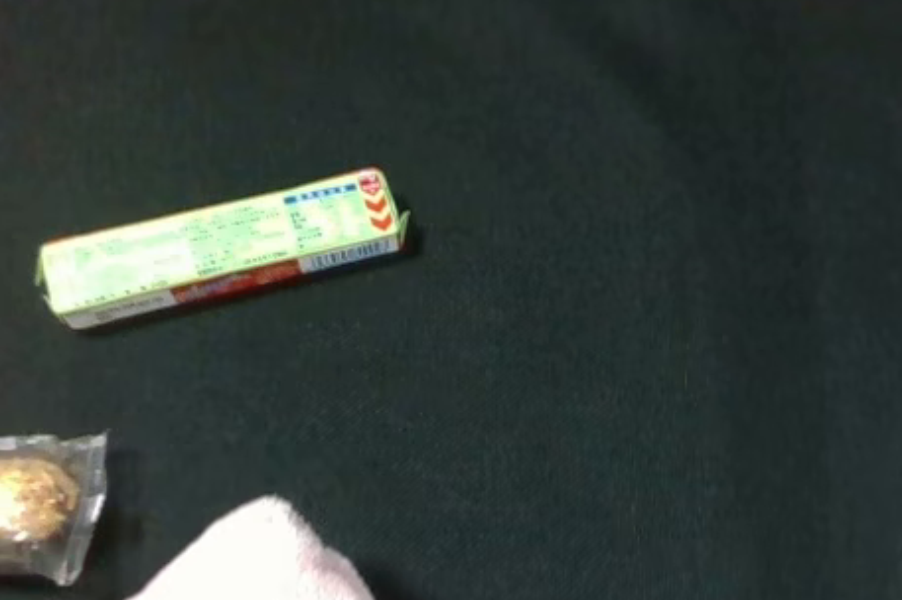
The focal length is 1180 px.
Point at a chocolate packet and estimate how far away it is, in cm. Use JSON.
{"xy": [6, 506], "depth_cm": 39.2}
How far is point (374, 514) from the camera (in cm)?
42.6
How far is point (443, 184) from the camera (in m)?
0.480
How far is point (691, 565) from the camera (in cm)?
42.3
